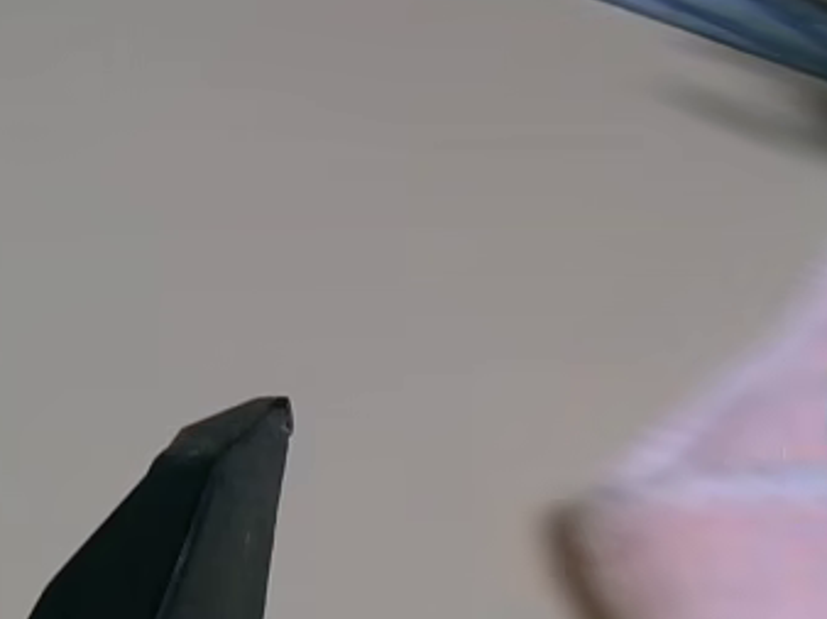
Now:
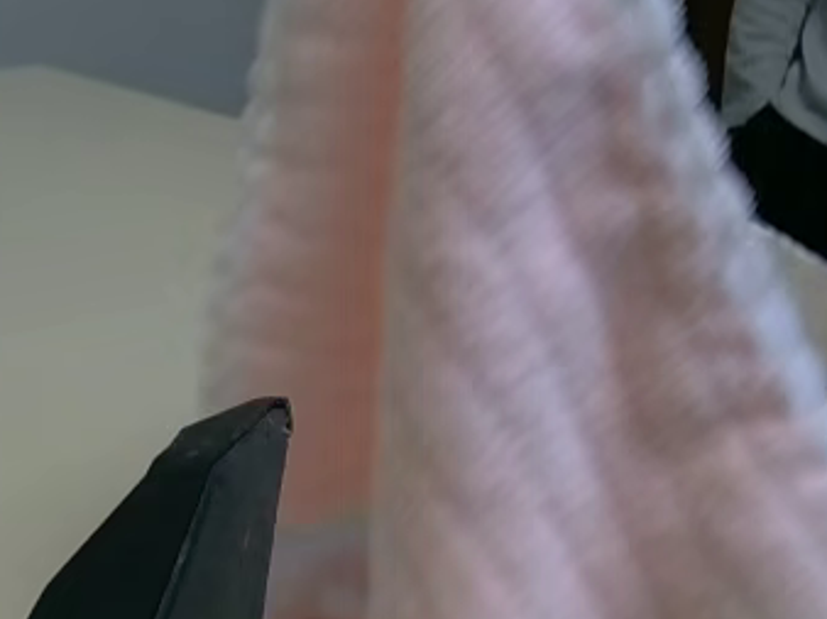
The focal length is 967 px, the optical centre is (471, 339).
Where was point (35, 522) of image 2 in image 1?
[271, 101]
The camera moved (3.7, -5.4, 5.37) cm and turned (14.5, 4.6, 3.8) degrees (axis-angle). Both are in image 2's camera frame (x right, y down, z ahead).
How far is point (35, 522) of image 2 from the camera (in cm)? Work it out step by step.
In image 1: (271, 101)
Lens distortion: small
Corrected for the turn = (271, 101) rotated by (-14.5, -4.6, -3.8) degrees = (188, 364)
Shift in y = 364 - 522 = -158 px
Pixels from centre = 364 - 339 = 25 px
Depth = (focal length * move down - pixels from centre * move ahead) / shift = (967 * (-5.4) - 25 * 5.37) / (-158) = (-5221.8 - 134.25) / (-158) = -5356.05 / (-158) = 33.9 cm
